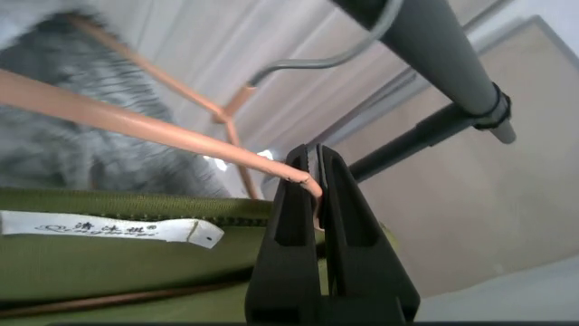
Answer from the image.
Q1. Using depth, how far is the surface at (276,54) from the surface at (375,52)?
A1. A string stretched from the surface at (276,54) to the surface at (375,52) would measure 0.430 meters.

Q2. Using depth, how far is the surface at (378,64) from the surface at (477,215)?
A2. A string stretched from the surface at (378,64) to the surface at (477,215) would measure 0.703 meters.

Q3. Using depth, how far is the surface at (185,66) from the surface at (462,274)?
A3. A string stretched from the surface at (185,66) to the surface at (462,274) would measure 1.237 meters.

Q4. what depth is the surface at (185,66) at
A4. From the lens, the surface at (185,66) is about 0.881 meters away.

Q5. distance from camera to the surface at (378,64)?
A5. From the lens, the surface at (378,64) is about 1.222 meters away.

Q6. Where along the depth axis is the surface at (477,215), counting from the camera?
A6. Relative to the camera, the surface at (477,215) sits at a depth of 1.089 meters.

